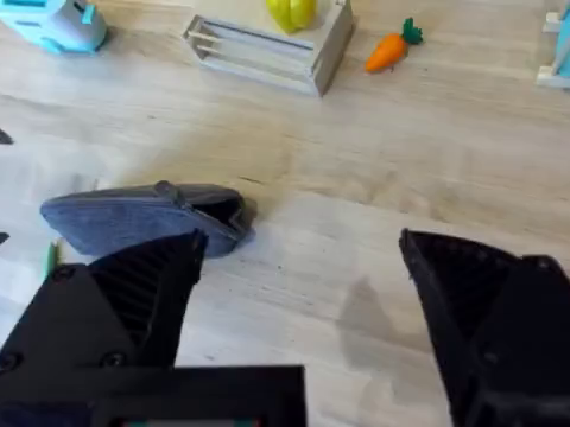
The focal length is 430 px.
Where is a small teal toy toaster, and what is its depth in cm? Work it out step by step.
Position in the image: (61, 24)
Edge pixels: (10, 26), (106, 26)
Span in the image = 106 - 10 = 96 px
True span ≈ 13.1 cm
Distance from the camera = focal length * true span / span in the image = 430 * 13.1 / 96 = 58.7 cm
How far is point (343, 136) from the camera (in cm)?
51.9
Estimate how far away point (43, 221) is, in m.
0.590
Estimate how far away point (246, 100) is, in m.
0.564
